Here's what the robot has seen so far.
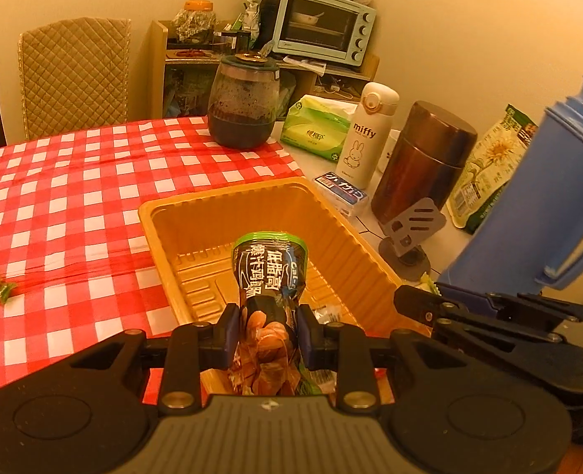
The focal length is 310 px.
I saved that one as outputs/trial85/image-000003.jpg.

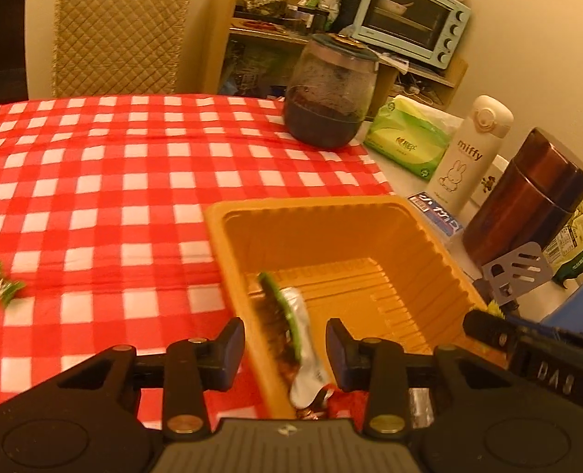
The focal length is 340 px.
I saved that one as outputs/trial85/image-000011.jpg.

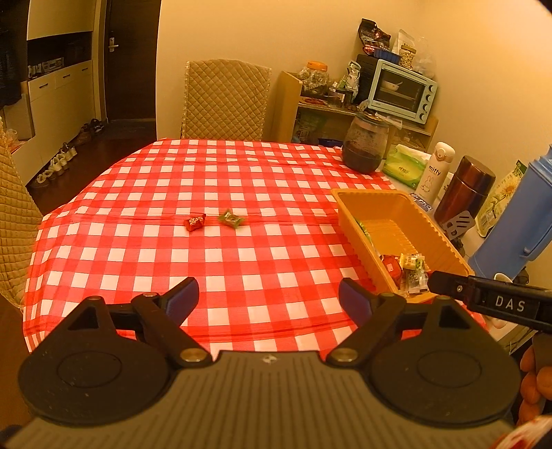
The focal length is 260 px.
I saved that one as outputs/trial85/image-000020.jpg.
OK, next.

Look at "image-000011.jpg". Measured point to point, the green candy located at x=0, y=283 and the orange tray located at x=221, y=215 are 7.9 inches apart.
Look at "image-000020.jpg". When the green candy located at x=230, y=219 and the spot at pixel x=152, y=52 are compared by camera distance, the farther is the spot at pixel x=152, y=52.
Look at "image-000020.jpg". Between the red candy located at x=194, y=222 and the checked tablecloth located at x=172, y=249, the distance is 2.5 inches.
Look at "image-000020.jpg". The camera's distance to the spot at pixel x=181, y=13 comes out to 39.7 inches.
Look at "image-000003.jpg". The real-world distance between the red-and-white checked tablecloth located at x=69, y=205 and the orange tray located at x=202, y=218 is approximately 8.2 inches.
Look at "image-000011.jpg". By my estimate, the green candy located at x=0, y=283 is 8.1 inches from the camera.
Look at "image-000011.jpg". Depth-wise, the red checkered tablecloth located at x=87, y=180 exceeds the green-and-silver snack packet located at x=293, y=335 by 3.6 inches.
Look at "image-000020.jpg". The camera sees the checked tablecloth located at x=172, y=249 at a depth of 15.5 inches.
